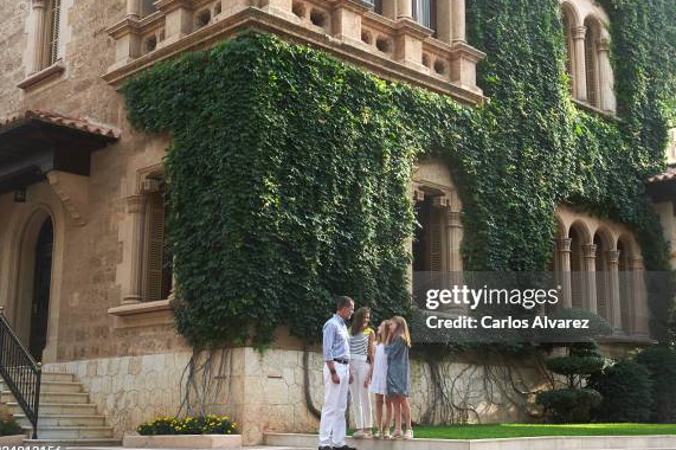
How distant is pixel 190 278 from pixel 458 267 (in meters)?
5.30

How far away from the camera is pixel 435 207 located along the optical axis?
1698cm

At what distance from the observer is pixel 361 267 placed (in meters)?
14.3

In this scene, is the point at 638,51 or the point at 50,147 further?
the point at 638,51

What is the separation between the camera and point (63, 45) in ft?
59.1

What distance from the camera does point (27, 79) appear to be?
18.5 m

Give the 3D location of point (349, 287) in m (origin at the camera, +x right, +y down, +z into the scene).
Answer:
(0.18, 0.95, 14.19)

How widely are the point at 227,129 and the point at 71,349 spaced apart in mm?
5212

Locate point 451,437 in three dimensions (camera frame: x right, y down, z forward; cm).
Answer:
(140, 262, 1144)

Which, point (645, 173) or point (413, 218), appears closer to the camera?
point (413, 218)

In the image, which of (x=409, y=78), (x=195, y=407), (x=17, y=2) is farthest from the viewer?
(x=17, y=2)

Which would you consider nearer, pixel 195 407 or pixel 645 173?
pixel 195 407

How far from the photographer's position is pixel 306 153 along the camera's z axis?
14.0 metres

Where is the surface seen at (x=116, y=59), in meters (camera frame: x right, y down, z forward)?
(-3.86, -2.88, 16.28)

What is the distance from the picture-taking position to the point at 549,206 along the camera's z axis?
18773 mm

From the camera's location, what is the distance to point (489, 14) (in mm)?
18683

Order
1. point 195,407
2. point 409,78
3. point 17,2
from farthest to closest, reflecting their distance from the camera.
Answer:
point 17,2, point 409,78, point 195,407

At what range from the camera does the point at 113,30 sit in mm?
16169

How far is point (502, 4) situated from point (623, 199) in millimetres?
5399

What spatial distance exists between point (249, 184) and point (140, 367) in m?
3.55

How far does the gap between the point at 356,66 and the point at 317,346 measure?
469cm

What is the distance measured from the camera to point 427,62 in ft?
55.3

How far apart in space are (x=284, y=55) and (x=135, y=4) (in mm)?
3707
